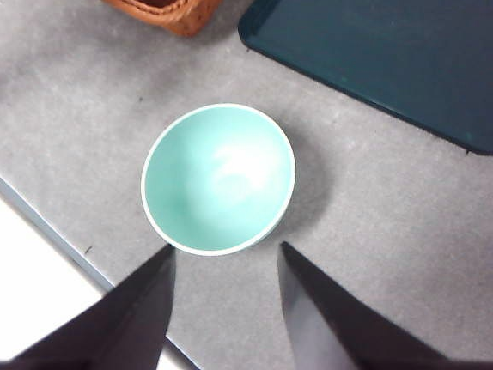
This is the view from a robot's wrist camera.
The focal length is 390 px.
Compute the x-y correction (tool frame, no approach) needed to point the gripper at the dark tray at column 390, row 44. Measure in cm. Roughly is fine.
15 centimeters to the right, 5 centimeters up

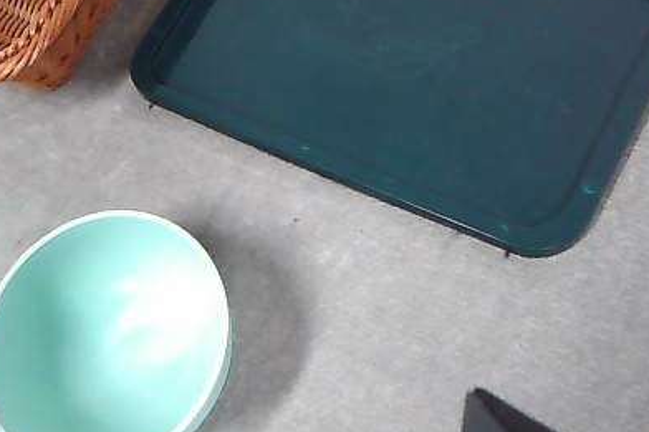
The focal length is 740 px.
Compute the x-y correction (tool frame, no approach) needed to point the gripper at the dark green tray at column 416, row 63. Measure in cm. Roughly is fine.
10 centimeters to the right, 1 centimeter up

